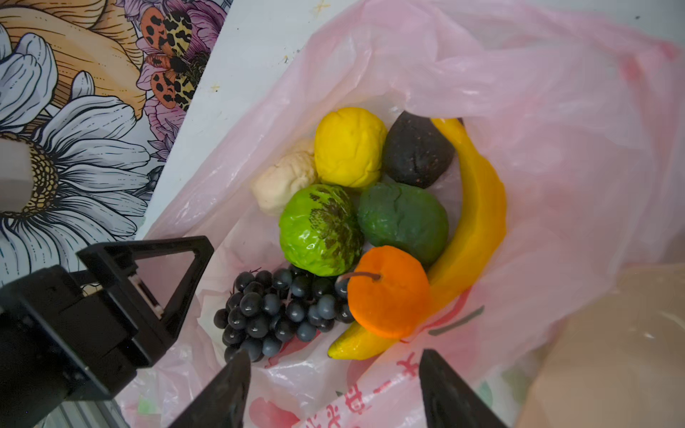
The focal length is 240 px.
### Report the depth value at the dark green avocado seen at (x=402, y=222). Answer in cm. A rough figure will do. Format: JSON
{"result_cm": 17}

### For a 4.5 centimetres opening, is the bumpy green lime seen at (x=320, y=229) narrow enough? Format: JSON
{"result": false}

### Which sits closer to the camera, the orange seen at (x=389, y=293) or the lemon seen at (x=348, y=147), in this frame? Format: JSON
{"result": "orange"}

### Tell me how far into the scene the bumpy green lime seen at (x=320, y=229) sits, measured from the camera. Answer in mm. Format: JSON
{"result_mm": 176}

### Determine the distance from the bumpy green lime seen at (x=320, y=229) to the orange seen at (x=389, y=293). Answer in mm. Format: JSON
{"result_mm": 64}

